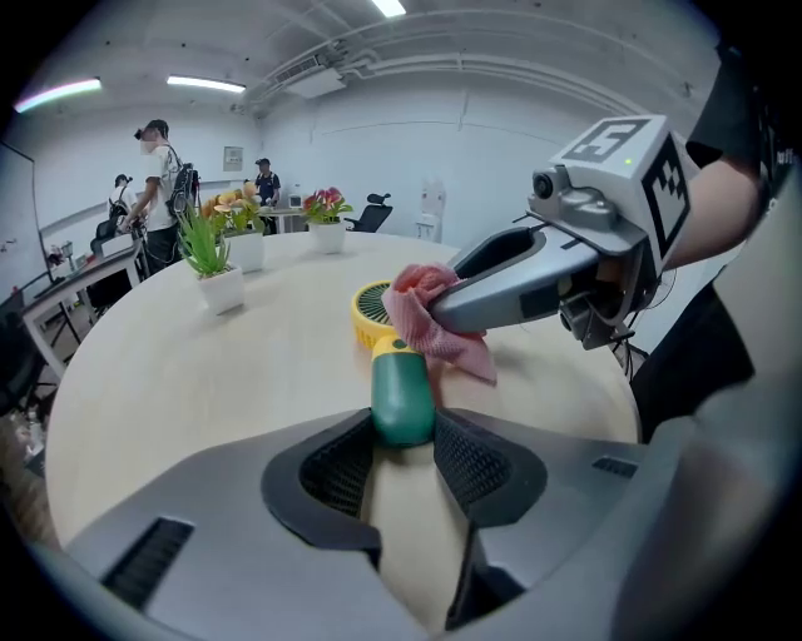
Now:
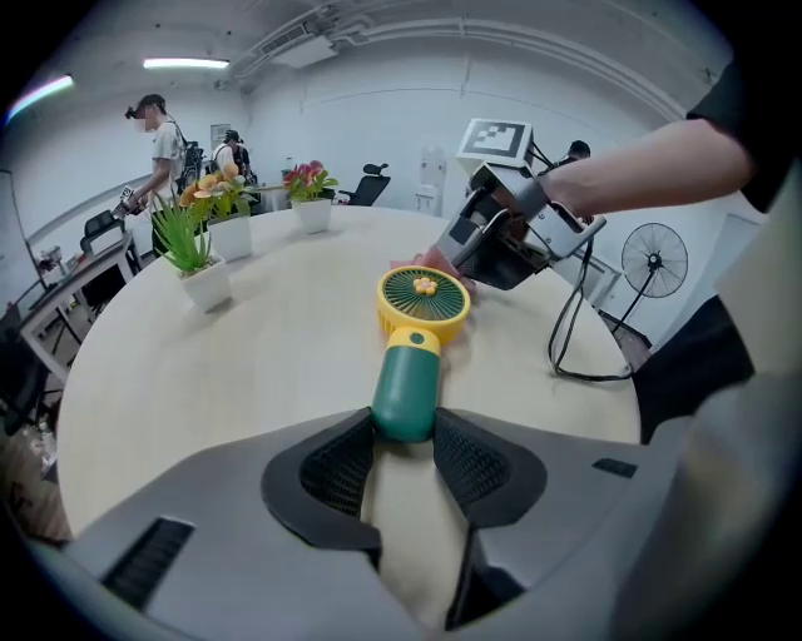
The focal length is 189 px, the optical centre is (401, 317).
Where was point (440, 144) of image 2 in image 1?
[439, 176]
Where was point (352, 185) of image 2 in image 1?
[357, 213]
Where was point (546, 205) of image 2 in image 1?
moved
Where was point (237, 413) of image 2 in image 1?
[245, 404]
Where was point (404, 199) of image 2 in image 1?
[405, 228]
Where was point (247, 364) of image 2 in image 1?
[258, 362]
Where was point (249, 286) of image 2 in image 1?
[262, 295]
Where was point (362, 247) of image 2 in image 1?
[368, 267]
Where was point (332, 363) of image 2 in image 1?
[340, 364]
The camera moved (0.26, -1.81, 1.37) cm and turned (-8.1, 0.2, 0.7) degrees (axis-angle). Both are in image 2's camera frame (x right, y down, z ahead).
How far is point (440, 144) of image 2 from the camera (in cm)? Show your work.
Match in image 1: (439, 176)
Lens distortion: too large to triangulate
Estimated depth ≈ 194.5 cm
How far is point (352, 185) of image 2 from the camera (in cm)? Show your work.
Match in image 1: (357, 213)
Lens distortion: too large to triangulate
Estimated depth ≈ 264.4 cm
